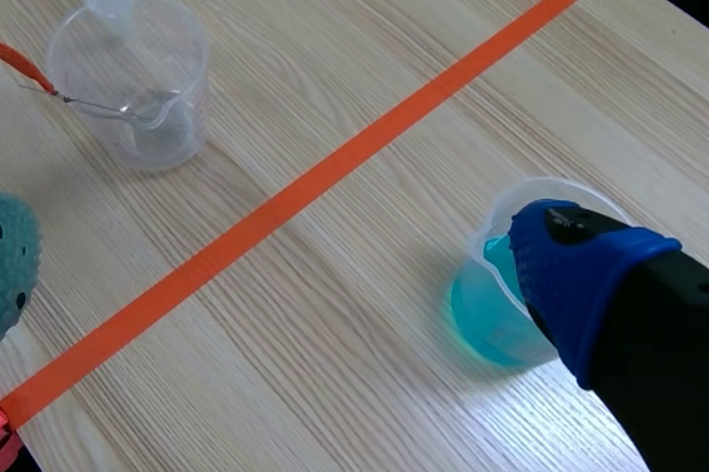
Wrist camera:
For the slowest grab of the cup, should the gripper parked at the right or left edge of the picture be used? Answer: right
Which of the cup or the strip survives longer if the picture is cropped downward from its top? Answer: the strip
Sliding a ruler held flat across the picture from its top edge downward, which of the cup or the strip does the ruler reach first? Answer: the cup
